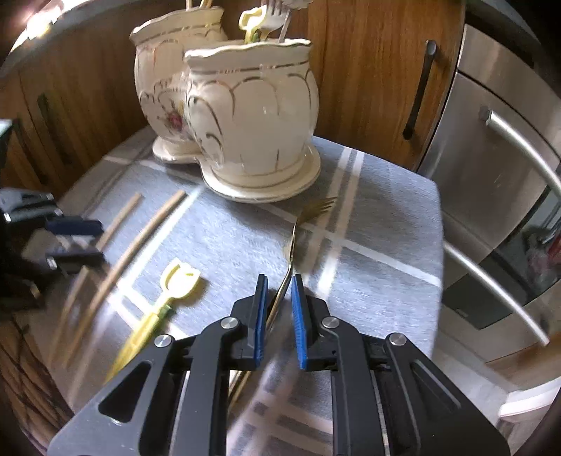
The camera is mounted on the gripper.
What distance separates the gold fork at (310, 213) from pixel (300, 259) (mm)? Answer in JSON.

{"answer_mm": 42}

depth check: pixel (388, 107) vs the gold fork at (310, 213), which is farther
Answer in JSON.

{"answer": "pixel (388, 107)"}

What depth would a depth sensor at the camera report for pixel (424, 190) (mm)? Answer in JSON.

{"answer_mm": 189}

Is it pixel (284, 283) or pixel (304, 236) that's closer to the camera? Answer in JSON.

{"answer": "pixel (284, 283)"}

